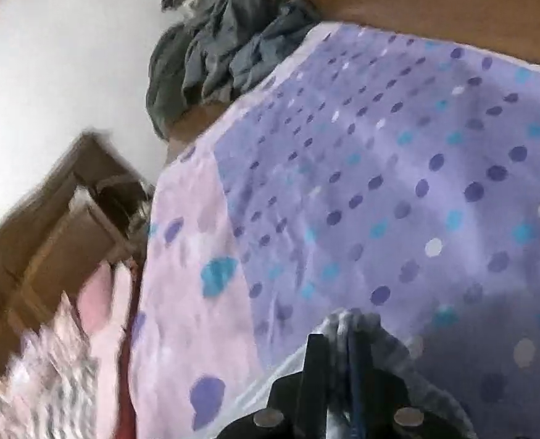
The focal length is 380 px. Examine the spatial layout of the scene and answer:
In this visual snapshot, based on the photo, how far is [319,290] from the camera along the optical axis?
9.90 inches

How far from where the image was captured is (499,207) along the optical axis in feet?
0.632

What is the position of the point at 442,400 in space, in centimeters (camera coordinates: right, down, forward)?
(6.4, 6.9, 12.1)

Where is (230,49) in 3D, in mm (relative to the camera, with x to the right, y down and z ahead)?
(-88, -336, 697)

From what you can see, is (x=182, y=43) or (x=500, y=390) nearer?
(x=500, y=390)

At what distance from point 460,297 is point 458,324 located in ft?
0.051

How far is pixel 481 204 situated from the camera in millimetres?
202

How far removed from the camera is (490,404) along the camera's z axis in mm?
133

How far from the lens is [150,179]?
179.8 cm

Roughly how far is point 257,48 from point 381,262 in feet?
1.865

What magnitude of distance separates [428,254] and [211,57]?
2.173 ft

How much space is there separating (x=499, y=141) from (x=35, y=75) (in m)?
1.872

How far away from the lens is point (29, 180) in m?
1.680

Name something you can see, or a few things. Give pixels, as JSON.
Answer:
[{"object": "wooden dresser", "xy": [65, 213]}]

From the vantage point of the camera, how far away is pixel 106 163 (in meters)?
1.711

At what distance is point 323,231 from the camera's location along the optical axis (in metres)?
0.284

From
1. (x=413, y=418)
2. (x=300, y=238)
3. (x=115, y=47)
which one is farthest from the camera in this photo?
(x=115, y=47)

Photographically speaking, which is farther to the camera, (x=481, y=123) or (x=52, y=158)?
(x=52, y=158)
